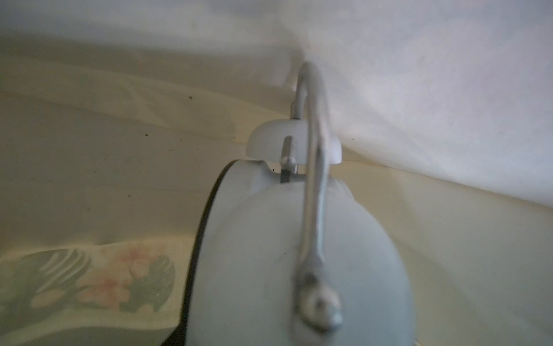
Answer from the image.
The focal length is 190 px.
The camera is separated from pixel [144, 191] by 17.1 cm.
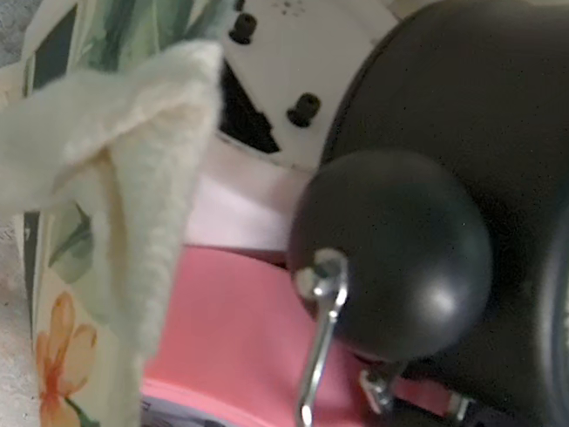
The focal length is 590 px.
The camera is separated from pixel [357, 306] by 10.7 cm.
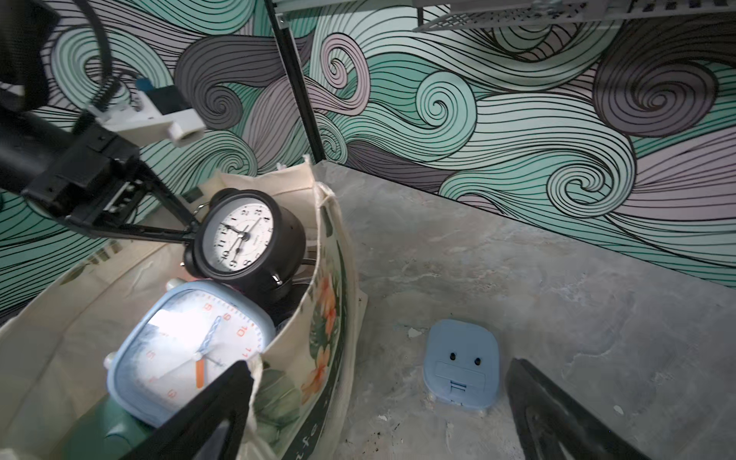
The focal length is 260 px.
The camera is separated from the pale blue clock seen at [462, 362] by 32.4 cm.
